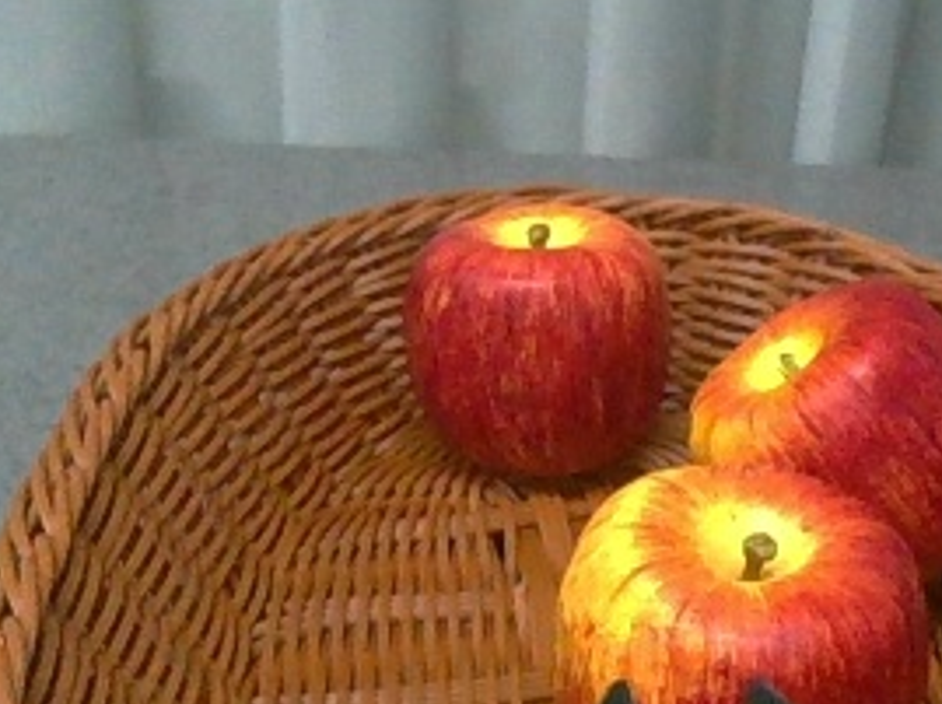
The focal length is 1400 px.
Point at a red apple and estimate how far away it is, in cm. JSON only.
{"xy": [712, 579], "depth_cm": 24.8}
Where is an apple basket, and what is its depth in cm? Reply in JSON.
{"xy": [243, 691], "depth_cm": 30.9}
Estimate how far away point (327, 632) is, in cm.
33.1
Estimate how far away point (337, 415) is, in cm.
39.0
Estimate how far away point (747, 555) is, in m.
0.256
